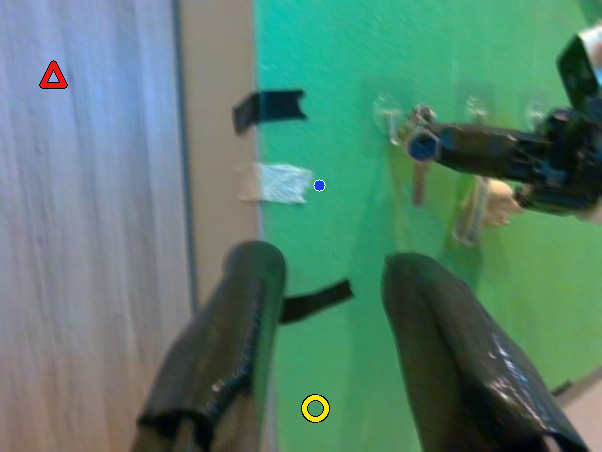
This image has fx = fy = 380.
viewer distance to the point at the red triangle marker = 273 millimeters
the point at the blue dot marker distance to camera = 215 millimeters
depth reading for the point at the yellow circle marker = 233 millimeters
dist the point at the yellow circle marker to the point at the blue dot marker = 137 millimeters
